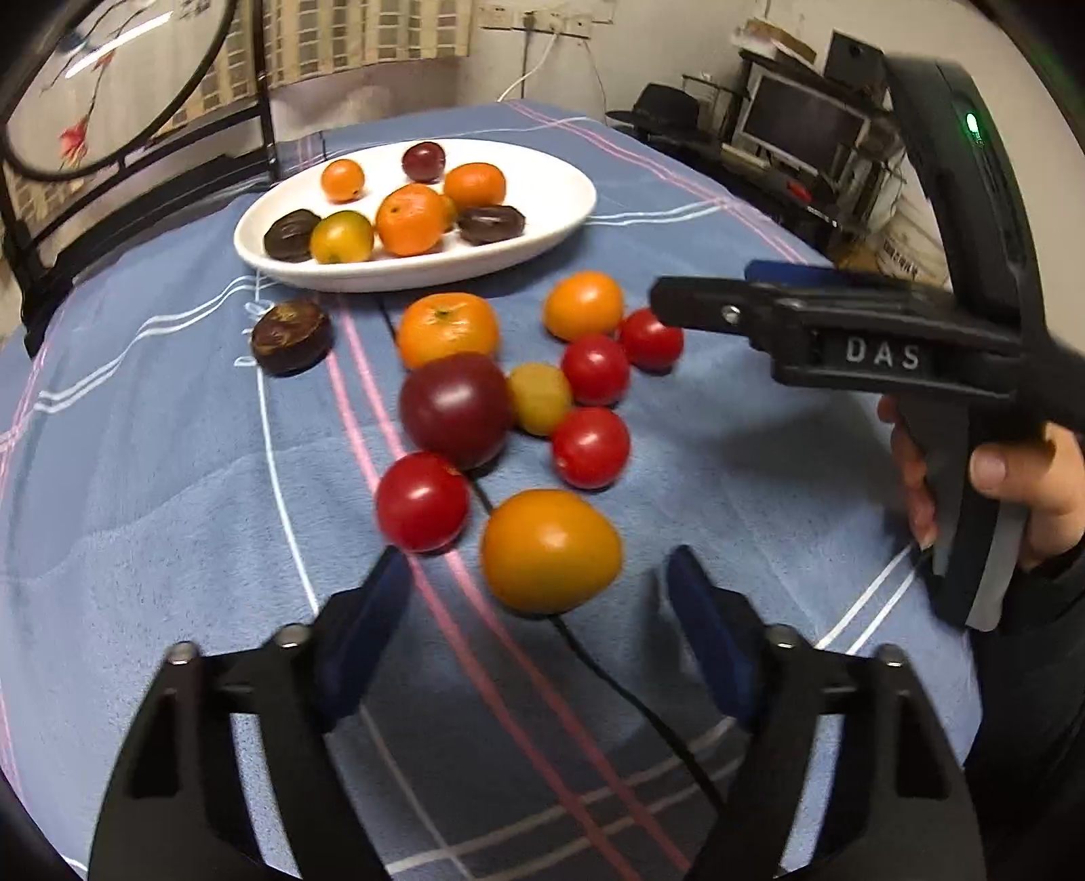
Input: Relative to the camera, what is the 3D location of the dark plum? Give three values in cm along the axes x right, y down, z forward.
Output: (-2.5, -1.1, 13.0)
